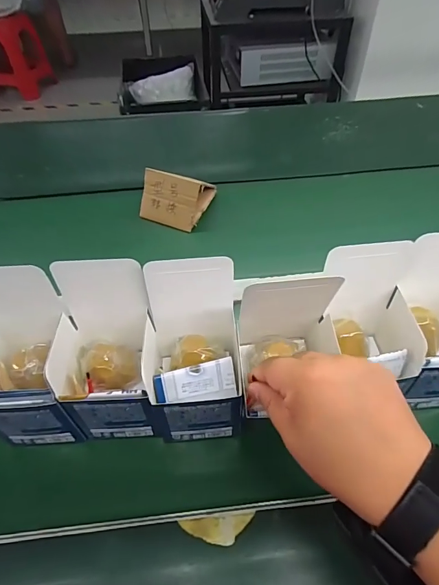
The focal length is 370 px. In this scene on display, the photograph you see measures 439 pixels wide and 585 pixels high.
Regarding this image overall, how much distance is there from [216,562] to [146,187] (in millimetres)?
525

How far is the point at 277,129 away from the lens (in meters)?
0.86

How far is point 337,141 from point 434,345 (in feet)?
1.92

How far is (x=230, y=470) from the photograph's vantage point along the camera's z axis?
1.825 ft

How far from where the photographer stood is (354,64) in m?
1.84

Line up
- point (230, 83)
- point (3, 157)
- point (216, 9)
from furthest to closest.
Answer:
point (230, 83), point (216, 9), point (3, 157)

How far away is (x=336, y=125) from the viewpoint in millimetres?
844

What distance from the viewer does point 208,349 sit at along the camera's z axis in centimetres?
36.5

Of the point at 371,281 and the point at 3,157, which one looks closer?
the point at 371,281

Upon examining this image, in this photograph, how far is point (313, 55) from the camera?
1831 millimetres

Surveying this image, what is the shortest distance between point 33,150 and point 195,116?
385 millimetres

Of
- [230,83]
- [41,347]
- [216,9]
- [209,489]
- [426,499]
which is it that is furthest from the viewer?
[230,83]

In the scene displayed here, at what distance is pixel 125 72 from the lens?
2.13 meters

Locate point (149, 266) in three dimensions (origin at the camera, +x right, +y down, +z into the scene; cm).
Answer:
(-6.1, -2.3, 32.4)

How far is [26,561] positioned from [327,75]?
218.0 cm

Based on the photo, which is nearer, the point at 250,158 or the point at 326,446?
the point at 326,446

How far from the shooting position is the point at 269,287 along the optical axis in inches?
11.50

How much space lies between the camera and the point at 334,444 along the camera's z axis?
0.23 meters

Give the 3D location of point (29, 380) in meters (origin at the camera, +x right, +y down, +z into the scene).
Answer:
(-0.182, 0.084, 0.355)

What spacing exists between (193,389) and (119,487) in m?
0.25

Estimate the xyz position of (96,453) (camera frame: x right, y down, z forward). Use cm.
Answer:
(-16.4, 21.4, 49.3)

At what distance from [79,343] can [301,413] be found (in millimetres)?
242

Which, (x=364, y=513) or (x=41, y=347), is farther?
(x=41, y=347)
